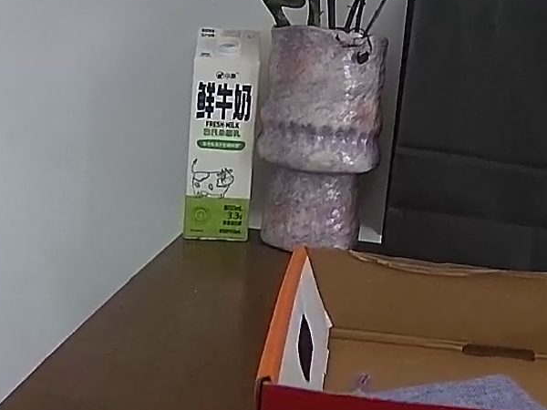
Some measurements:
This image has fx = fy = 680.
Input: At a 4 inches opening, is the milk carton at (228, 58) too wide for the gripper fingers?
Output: no
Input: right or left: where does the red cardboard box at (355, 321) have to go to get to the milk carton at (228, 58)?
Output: left
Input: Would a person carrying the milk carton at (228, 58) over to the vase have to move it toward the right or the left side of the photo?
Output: right
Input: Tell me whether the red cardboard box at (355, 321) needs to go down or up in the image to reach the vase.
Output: up
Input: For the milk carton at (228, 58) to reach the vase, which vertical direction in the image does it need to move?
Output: down
